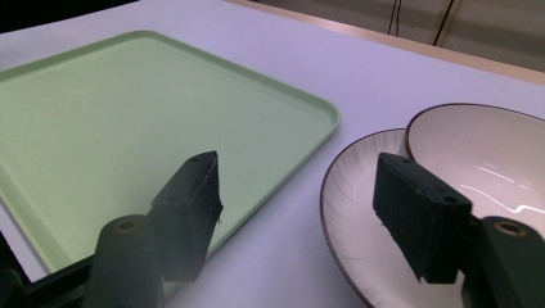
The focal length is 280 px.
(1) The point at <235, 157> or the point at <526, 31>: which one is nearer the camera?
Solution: point at <235, 157>
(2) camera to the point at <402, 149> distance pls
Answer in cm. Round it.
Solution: 17
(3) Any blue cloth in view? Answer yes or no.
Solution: no
